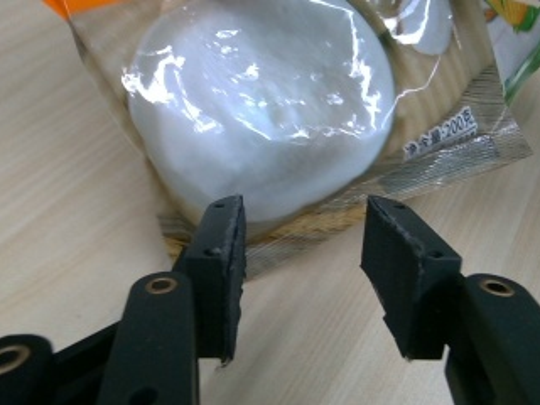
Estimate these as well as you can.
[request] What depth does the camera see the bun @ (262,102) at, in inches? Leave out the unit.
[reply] 5
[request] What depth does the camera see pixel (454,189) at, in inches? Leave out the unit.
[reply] 7
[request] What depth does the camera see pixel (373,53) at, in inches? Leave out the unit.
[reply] 5
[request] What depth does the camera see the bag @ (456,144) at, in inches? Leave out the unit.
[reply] 6
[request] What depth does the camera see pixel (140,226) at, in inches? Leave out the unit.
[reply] 7
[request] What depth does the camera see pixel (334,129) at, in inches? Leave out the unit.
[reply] 5
